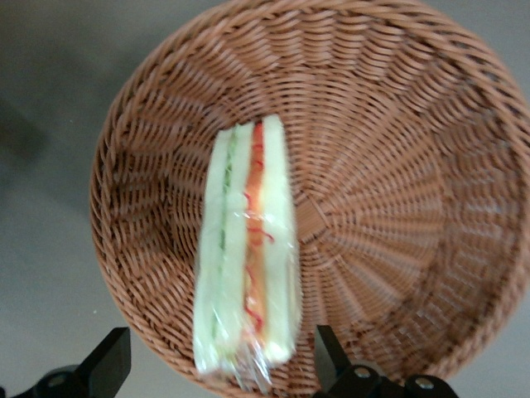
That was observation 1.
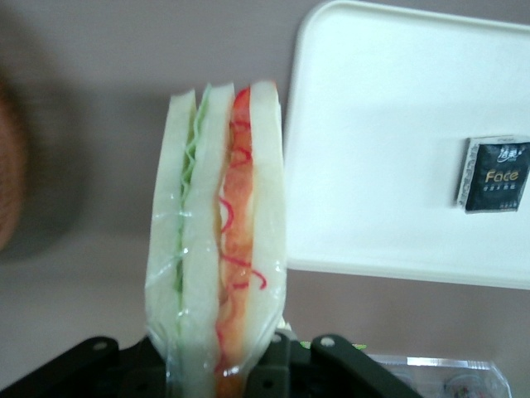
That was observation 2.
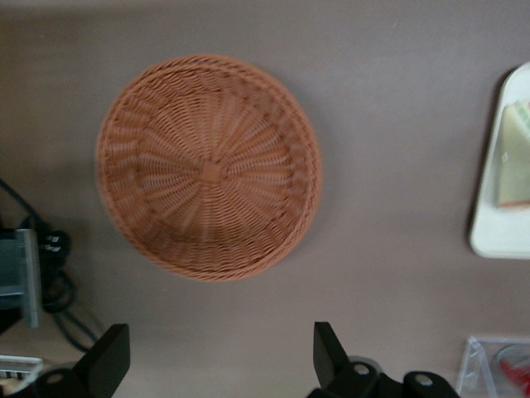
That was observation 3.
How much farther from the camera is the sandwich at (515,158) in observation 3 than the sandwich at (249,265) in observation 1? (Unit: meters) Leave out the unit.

0.262

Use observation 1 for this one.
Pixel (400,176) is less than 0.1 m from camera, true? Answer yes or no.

No

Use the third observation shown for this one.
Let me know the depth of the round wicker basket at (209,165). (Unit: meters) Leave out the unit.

0.453

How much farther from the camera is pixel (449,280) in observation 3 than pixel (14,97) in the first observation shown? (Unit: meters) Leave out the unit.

0.236

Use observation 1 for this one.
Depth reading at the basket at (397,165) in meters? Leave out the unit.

0.235

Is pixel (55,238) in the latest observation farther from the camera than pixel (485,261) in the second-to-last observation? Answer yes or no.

Yes

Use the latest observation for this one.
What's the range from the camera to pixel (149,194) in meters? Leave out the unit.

0.470

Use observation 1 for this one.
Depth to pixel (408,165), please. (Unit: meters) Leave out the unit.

0.235

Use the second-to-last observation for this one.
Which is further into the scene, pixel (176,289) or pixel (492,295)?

pixel (492,295)

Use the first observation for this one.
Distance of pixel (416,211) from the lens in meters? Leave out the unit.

0.243

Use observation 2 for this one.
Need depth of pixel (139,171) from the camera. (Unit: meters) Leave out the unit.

0.331

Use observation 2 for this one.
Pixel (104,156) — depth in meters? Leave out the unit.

0.324

